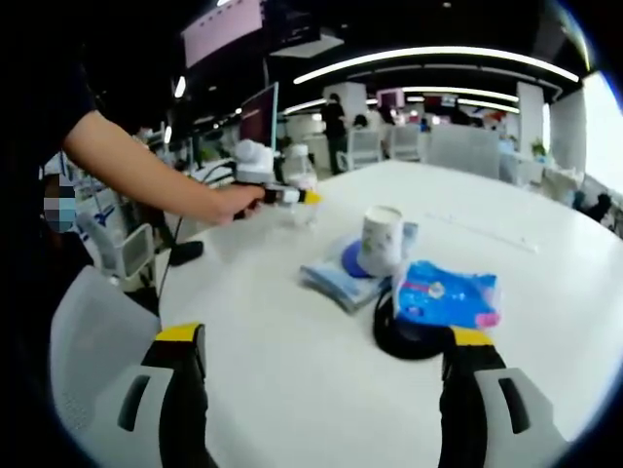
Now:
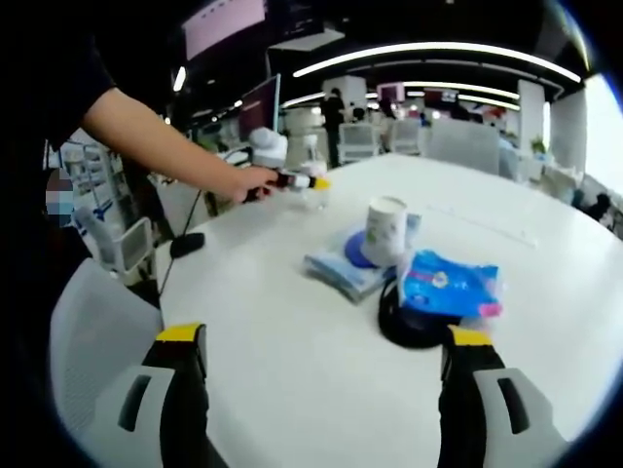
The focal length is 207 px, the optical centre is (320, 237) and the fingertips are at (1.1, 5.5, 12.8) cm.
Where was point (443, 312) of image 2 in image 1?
[438, 324]
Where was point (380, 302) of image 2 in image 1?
[374, 313]
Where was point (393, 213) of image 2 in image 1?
[388, 223]
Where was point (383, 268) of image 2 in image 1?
[379, 278]
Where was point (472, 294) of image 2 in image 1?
[469, 304]
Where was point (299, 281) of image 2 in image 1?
[295, 291]
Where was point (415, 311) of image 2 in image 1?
[410, 323]
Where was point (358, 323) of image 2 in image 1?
[354, 333]
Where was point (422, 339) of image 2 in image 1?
[418, 350]
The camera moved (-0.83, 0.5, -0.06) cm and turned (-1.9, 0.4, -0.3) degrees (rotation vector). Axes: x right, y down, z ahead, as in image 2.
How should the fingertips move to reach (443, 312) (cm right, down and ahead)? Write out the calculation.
In image 1: (438, 324)
Lens distortion: too large to triangulate
Depth ≈ 17.3 cm
Right of the camera ≈ 12.4 cm
Down from the camera ≈ 7.6 cm
Offset = (right, down, depth) - fingertips = (12.4, 7.6, 17.3) - (1.1, 5.5, 12.8) = (11.3, 2.1, 4.5) cm
Between the fingers? no
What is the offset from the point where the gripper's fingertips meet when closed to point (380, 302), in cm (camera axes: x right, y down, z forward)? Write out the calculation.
In image 1: (374, 313)
Lens distortion: small
With the camera's turn undone = (374, 313) rotated by (1.9, -0.4, 0.3) degrees = (371, 305)
Disparity in x = 371 - 380 = -9 px, too small to triangulate
Depth ≈ 23.9 cm
Right of the camera ≈ 7.3 cm
Down from the camera ≈ 8.1 cm
Offset = (right, down, depth) - fingertips = (7.3, 8.1, 23.9) - (1.1, 5.5, 12.8) = (6.2, 2.6, 11.1) cm
Between the fingers? no
